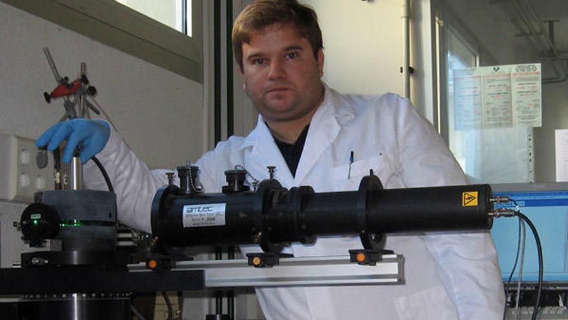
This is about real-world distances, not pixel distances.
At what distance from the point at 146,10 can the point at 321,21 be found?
3.29 ft

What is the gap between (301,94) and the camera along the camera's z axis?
5.48 feet

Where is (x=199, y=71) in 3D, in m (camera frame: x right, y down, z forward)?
(-0.25, -0.26, 2.37)

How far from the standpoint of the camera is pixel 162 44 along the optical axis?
7.13ft

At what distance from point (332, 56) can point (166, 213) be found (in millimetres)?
2000

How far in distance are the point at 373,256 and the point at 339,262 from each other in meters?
0.08

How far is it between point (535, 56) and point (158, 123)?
162 centimetres

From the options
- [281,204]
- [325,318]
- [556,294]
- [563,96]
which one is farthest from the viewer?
[563,96]

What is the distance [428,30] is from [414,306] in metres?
1.64

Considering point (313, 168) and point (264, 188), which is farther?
point (313, 168)

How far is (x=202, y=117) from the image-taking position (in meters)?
2.37

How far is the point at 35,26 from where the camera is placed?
1.66m

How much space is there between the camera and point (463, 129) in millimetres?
3016

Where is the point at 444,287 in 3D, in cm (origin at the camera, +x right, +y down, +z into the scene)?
(32, 25, 160)

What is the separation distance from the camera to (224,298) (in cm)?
237

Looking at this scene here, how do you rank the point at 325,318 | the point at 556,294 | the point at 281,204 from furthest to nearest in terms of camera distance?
the point at 556,294
the point at 325,318
the point at 281,204

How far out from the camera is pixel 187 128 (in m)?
2.29

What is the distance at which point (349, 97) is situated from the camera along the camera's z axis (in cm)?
184

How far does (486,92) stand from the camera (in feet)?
9.75

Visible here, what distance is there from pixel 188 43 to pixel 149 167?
0.46 metres

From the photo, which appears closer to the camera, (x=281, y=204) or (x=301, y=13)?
(x=281, y=204)

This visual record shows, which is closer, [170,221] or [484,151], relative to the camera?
[170,221]

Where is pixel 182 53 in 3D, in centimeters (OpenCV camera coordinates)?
(-29, -30, 229)
